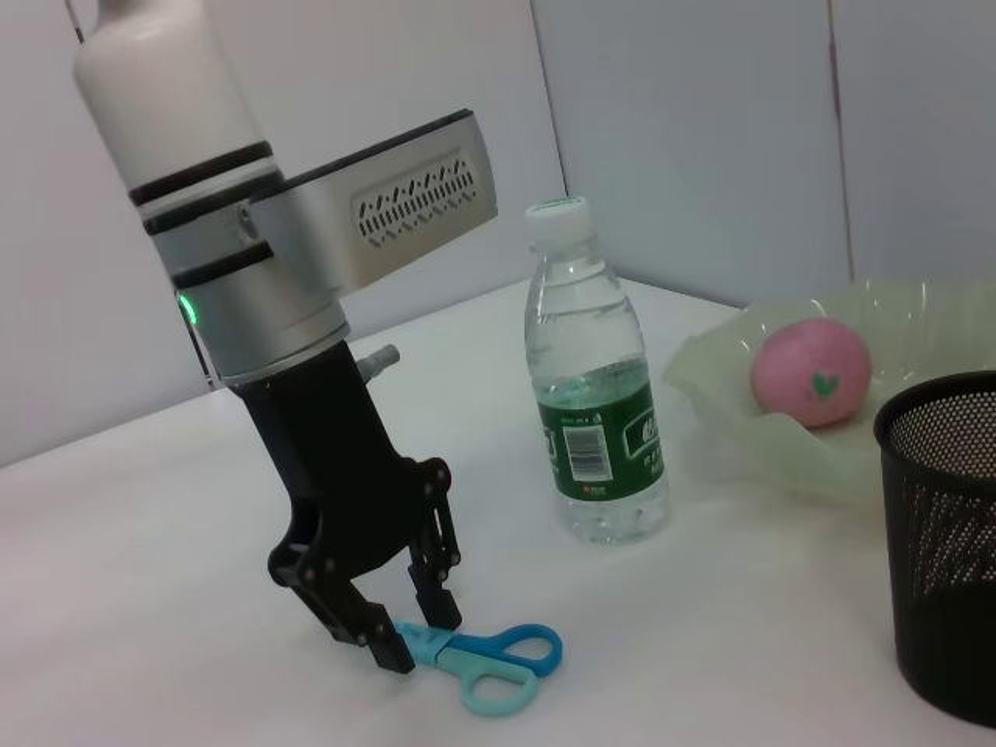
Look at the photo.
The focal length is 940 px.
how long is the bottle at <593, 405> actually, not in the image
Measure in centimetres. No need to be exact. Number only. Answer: 18
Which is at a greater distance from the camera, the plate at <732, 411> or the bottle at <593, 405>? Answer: plate
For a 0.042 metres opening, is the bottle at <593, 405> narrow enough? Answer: Nope.
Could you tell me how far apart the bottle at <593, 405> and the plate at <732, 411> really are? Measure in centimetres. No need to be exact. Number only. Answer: 12
